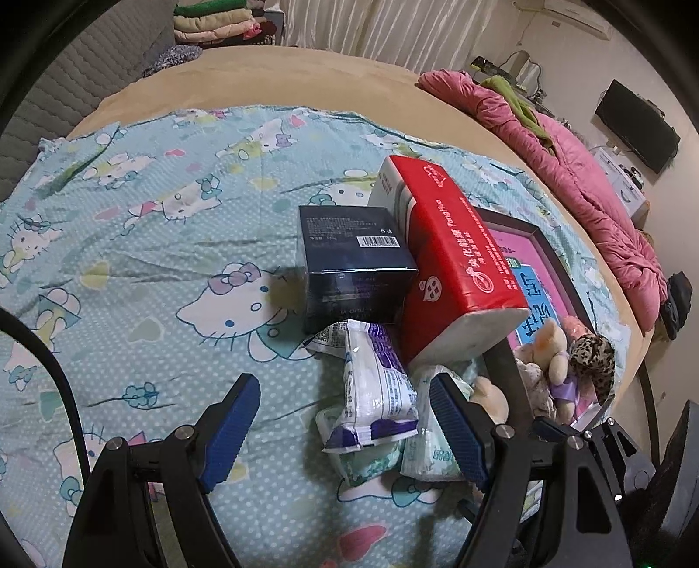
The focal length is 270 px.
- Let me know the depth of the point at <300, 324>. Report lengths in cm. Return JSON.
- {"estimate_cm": 20.8}
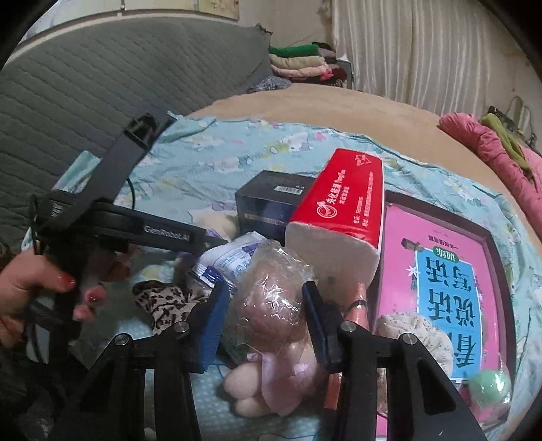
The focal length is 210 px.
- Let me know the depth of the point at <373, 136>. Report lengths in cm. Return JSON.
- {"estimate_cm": 49.6}
